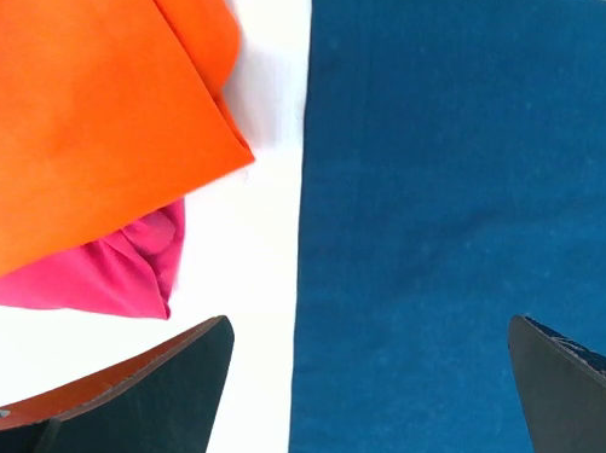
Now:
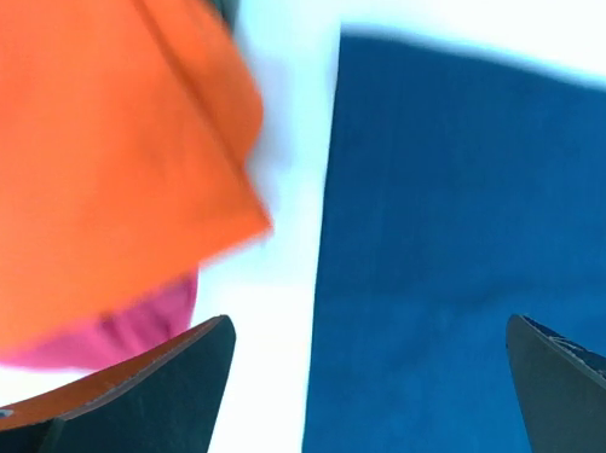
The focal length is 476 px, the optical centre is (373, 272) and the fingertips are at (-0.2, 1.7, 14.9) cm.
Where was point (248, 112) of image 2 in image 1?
[226, 43]
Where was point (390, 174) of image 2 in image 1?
[368, 98]
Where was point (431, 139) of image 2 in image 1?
[408, 59]
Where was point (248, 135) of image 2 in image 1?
[225, 67]
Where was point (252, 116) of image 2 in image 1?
[229, 47]
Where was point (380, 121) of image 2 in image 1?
[356, 43]
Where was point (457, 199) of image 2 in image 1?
[437, 123]
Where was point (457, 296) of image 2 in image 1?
[440, 225]
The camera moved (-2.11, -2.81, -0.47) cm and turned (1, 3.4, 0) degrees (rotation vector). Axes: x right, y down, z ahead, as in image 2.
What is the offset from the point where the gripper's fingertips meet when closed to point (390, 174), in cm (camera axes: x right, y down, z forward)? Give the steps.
Match in image 1: (368, 98)
Lens distortion: small
Without the rotation = (368, 98) rotated by (-1, -3.4, 0) degrees = (340, 107)
Shift in y = 107 − 174 = -67 px
Pixels from centre = 107 − 272 = -165 px
Depth = (focal length × move down − pixels from centre × move ahead) / shift = (476 × (-2.81) − (-165) × (-0.47)) / (-67) = (-1337.56 − 77.55) / (-67) = -1415.11 / (-67) = 21.1 cm
Right of the camera = (x − centre x) × depth / focal length = (390 − 373) × 21.1 / 476 = 0.8 cm
Down from the camera = (y − centre y) × depth / focal length = (174 − 272) × 21.1 / 476 = -4.3 cm
From the fingertips = (right, down, depth) − fingertips = (0.8, -4.3, 21.1) − (-0.2, 1.7, 14.9) = (1.0, -6.0, 6.2) cm
Between the fingers? no
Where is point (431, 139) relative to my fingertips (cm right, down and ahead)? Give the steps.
Match in image 1: (408, 59)
Lens distortion: small
Without the rotation = (408, 59) rotated by (-1, -3.4, 0) degrees = (380, 69)
Shift in y = 69 − 139 = -70 px
Pixels from centre = 69 − 272 = -203 px
Depth = (focal length × move down − pixels from centre × move ahead) / shift = (476 × (-2.81) − (-203) × (-0.47)) / (-70) = (-1337.56 − 95.41) / (-70) = -1432.97 / (-70) = 20.5 cm
Right of the camera = (x − centre x) × depth / focal length = (431 − 373) × 20.5 / 476 = 2.5 cm
Down from the camera = (y − centre y) × depth / focal length = (139 − 272) × 20.5 / 476 = -5.7 cm
From the fingertips = (right, down, depth) − fingertips = (2.5, -5.7, 20.5) − (-0.2, 1.7, 14.9) = (2.7, -7.4, 5.6) cm
Between the fingers? no
